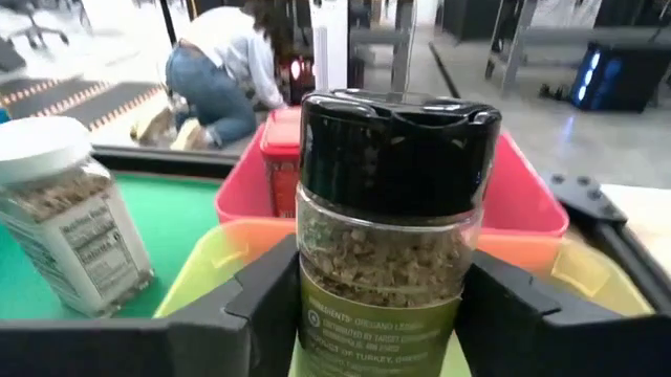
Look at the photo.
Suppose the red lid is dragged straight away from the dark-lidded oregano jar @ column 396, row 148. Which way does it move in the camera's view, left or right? left
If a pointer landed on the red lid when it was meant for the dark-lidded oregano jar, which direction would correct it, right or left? right
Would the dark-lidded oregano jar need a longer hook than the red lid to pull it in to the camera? no
